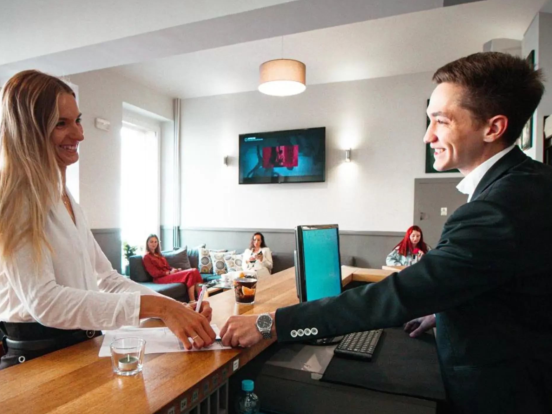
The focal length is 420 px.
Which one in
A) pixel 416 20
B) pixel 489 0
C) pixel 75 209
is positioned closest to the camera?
pixel 75 209

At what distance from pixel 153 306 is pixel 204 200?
6.06m

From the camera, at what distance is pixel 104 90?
5.41 meters

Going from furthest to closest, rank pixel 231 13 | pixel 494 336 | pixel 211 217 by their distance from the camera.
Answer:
pixel 211 217
pixel 231 13
pixel 494 336

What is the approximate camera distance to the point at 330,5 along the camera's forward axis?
2.61 m

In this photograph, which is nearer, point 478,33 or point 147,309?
point 147,309

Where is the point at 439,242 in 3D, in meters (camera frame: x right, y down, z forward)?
(0.40, 0.09, 1.07)

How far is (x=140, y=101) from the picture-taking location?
20.5 feet

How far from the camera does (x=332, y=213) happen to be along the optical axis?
21.0ft

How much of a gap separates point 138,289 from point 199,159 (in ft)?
19.0

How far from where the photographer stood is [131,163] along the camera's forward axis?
6.53m

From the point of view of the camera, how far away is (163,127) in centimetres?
720

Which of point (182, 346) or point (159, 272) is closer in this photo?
point (182, 346)

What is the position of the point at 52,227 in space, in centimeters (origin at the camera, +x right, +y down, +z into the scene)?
(-56, 5, 102)

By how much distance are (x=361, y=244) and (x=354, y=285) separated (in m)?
3.71

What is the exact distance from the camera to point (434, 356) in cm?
149

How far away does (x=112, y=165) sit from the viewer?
5.43 metres

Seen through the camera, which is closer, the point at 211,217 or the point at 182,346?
the point at 182,346

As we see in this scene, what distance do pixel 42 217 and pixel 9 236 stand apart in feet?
0.27

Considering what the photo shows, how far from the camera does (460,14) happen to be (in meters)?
4.32

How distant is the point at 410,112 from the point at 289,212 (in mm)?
2197

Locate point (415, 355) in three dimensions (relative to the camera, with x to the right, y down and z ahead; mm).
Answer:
(483, 520, 1497)

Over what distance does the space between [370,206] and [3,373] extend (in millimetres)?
5666
